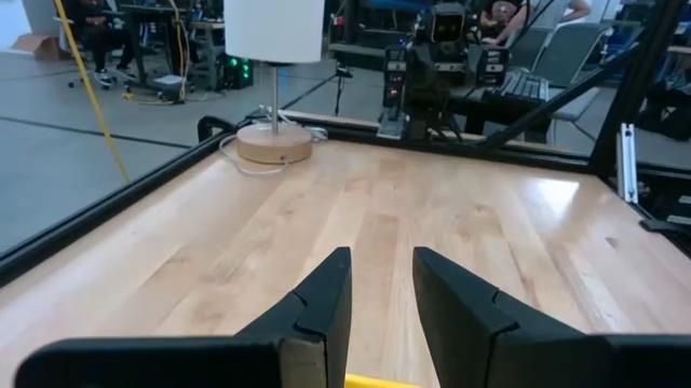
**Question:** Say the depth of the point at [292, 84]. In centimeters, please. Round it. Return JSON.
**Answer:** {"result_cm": 516}

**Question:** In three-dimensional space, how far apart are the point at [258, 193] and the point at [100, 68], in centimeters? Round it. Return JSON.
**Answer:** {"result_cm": 523}

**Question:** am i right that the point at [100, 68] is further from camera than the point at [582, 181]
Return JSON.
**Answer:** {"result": true}

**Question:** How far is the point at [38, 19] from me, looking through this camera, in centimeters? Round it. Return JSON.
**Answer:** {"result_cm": 483}

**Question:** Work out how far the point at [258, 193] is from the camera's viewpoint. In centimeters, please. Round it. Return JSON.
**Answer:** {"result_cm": 51}

